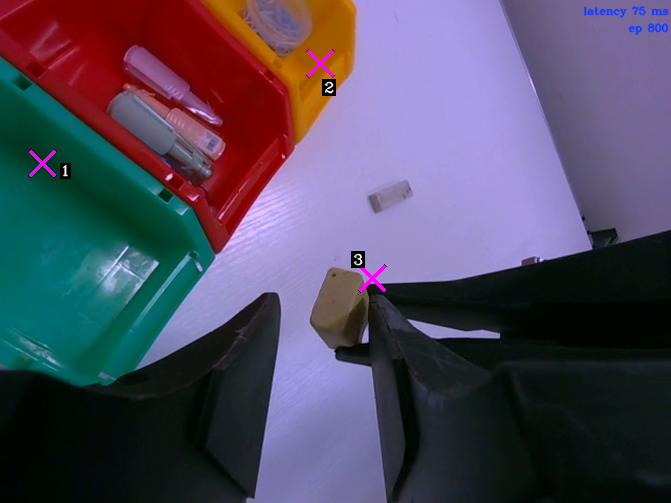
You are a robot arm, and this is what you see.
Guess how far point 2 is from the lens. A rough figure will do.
16 inches
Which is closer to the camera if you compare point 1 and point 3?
Point 1
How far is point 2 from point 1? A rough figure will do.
10 inches
